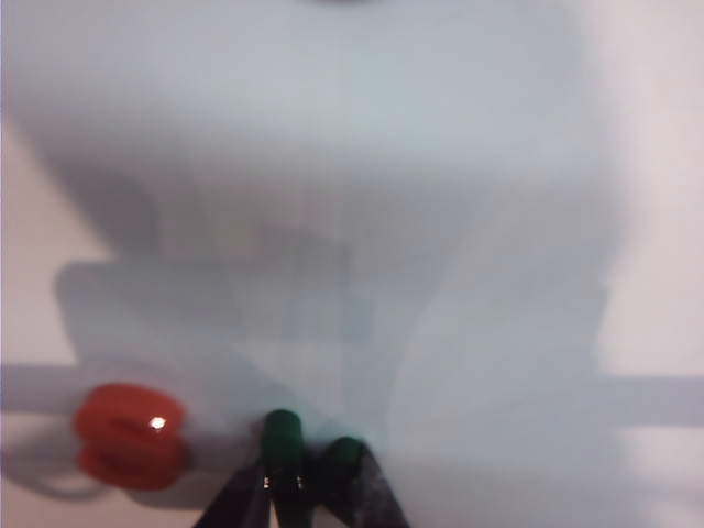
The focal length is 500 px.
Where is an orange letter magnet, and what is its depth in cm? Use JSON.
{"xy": [128, 437], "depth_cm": 9.3}
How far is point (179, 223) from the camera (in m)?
0.075
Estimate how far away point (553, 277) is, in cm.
7.9
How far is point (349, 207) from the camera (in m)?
0.074
